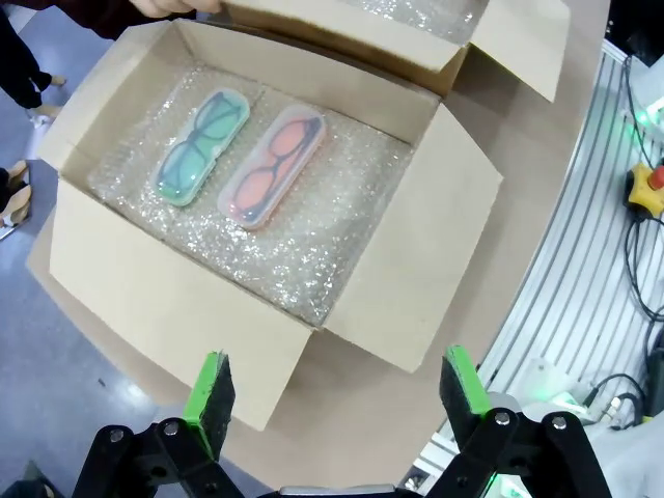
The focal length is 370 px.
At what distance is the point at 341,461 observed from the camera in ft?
1.24

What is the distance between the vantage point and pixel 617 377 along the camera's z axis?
514 millimetres

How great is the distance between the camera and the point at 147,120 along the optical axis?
46.3cm

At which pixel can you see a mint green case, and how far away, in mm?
(202, 145), 419 mm

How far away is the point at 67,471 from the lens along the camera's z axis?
1166 mm

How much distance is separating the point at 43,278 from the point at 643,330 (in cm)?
101.2

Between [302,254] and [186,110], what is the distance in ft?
0.90

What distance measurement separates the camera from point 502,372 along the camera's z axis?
1.757 feet

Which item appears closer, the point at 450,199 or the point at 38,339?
the point at 450,199

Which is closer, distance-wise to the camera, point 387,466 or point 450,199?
point 450,199

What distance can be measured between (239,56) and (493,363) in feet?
1.88

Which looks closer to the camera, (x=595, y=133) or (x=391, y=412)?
(x=391, y=412)

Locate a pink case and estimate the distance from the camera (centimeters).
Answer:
(275, 165), 44.6 centimeters

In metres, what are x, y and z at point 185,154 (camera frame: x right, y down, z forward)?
(-0.190, -0.140, 0.421)

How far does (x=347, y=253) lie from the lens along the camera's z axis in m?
0.42

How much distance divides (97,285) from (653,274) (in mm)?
910

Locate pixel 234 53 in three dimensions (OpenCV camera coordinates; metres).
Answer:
(-0.133, -0.274, 0.413)

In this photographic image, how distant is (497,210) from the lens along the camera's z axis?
43.0 cm

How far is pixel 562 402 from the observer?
496mm
